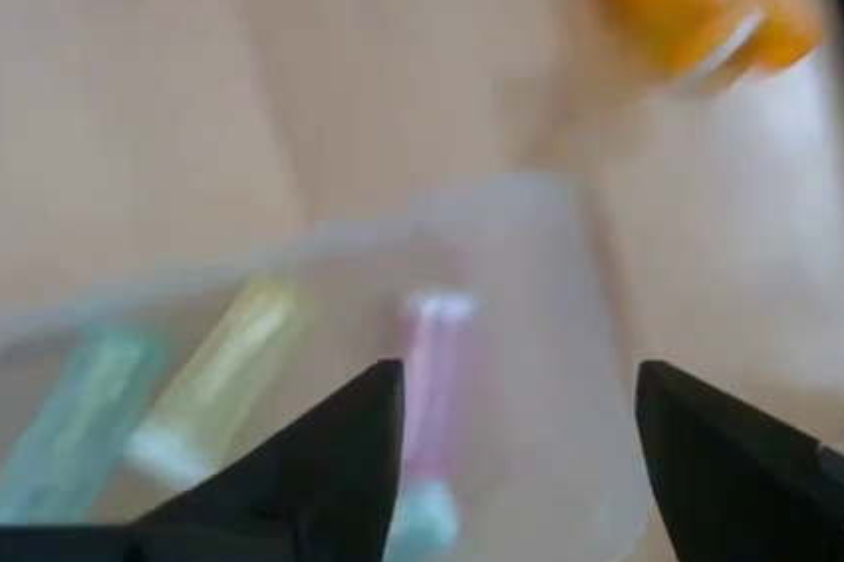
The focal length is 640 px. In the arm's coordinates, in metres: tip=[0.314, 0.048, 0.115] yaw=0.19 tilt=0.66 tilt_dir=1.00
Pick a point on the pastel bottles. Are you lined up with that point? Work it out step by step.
Pastel bottles: pixel (241, 374)
Where the gripper would land, going straight down: (328, 361)
Gap right in the picture ≈ -0.029 m
Gap up in the picture ≈ -0.004 m
Picture right, in the arm's axes = (cos(yaw), sin(yaw)) = (cos(0.19), sin(0.19)) = (0.982, 0.189)
Picture up, in the arm's axes = (-sin(yaw), cos(yaw)) = (-0.189, 0.982)
Move = gap right · picture right + gap up · picture up = -0.029 · (0.982, 0.189) + (-0.004) · (-0.189, 0.982) = (-0.028, -0.009) m
Target = tip + move = (0.314, 0.048) + (-0.028, -0.009) = (0.286, 0.039) m
Length of the move = √((-0.028)² + (-0.009)²) = 0.029 m
Lined up (within 0.02 m)? 0.029 ≥ 0.02, so no
